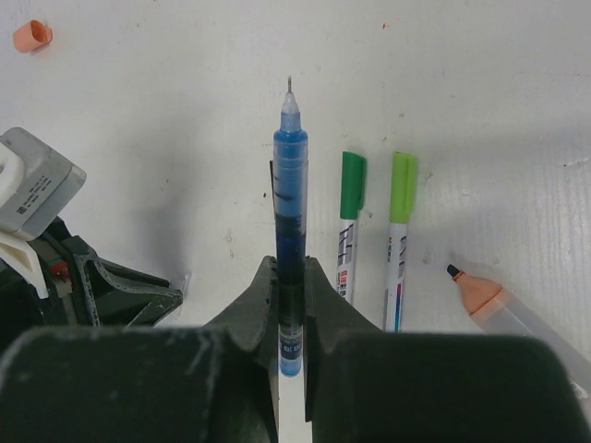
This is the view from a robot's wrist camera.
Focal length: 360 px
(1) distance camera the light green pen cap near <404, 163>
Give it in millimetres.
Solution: Relative to the camera, the light green pen cap near <404, 163> sits at a depth of 204 mm.
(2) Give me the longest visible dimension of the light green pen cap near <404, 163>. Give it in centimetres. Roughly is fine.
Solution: The length of the light green pen cap near <404, 163> is about 4 cm.
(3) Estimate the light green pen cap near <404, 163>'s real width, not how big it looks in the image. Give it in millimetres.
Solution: In reality, the light green pen cap near <404, 163> is 13 mm wide.
